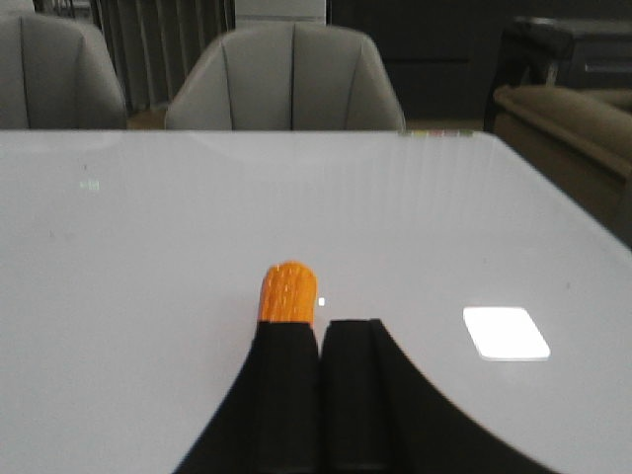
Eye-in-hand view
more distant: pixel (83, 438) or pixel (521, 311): pixel (521, 311)
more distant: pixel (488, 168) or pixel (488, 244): pixel (488, 168)
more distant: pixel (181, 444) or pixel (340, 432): pixel (181, 444)
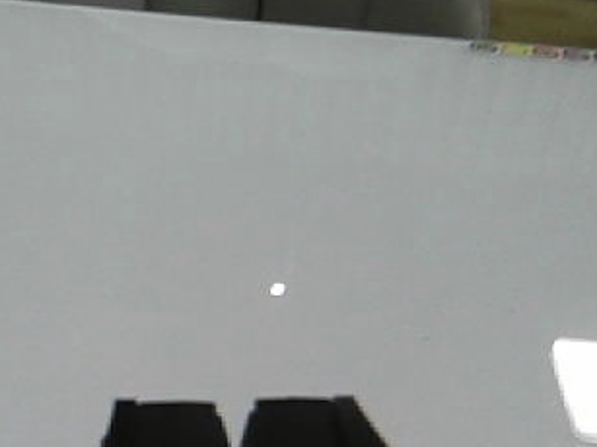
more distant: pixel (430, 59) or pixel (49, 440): pixel (430, 59)
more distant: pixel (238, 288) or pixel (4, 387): pixel (238, 288)
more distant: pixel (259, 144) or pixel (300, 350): pixel (259, 144)
